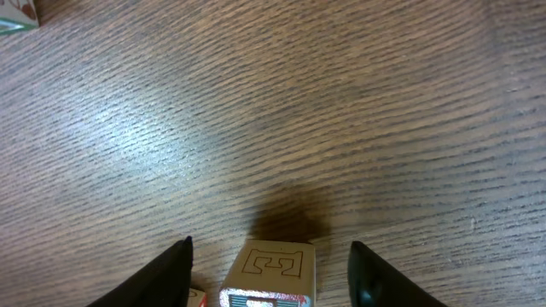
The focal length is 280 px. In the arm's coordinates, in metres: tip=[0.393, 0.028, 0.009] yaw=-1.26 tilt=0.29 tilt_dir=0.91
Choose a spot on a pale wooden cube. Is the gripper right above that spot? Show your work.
Pale wooden cube: at (270, 280)
Spot straight below the gripper: (278, 227)
Gap right in the picture ~ 0.001 m
Gap up in the picture ~ -0.008 m
Picture right, in the arm's axes = (cos(yaw), sin(yaw)) = (cos(-1.26), sin(-1.26)) = (0.306, -0.952)
Picture up, in the arm's axes = (-sin(yaw), cos(yaw)) = (0.952, 0.306)
Move = gap right * picture right + gap up * picture up = 0.001 * (0.306, -0.952) + (-0.008) * (0.952, 0.306) = (-0.007, -0.003) m
New position = tip + move = (0.393, 0.028) + (-0.007, -0.003) = (0.386, 0.025) m
Distance to move = sqrt((-0.007)**2 + (-0.003)**2) = 0.008 m
Lined up (within 0.02 m)? 0.008 < 0.02, so yes
